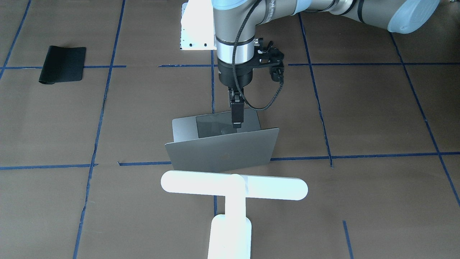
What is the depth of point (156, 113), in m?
0.897
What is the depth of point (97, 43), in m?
1.016
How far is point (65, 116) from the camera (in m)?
0.878
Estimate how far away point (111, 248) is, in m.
0.718
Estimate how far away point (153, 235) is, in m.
0.736
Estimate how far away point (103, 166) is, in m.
0.812
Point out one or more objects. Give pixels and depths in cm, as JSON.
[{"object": "grey laptop", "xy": [230, 141], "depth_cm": 66.4}, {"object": "white desk lamp", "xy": [230, 234], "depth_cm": 42.2}]
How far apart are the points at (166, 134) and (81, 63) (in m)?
0.466
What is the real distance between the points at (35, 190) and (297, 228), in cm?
82.0
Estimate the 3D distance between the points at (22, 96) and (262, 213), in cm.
94.3
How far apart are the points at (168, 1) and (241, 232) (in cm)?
108.5
